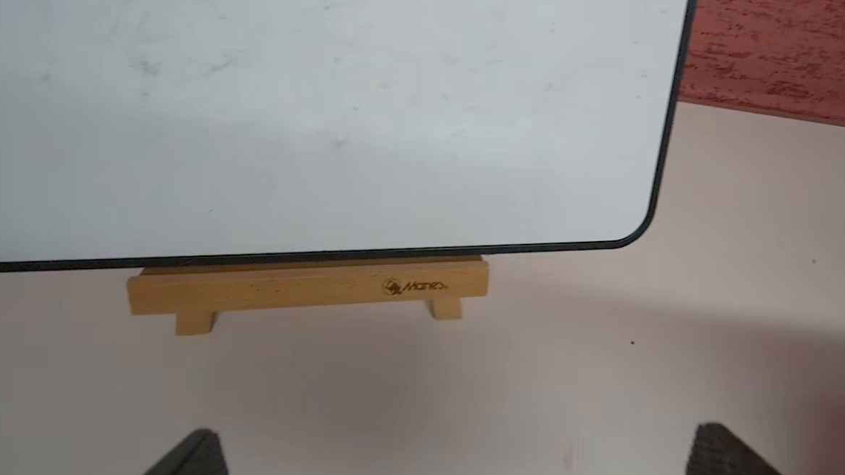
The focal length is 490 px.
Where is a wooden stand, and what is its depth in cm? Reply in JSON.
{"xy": [306, 286], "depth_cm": 26.5}
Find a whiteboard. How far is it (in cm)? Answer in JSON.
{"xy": [251, 8], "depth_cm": 23.3}
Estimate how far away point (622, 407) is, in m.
0.298
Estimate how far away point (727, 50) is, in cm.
52.7
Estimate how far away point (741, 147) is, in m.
0.487
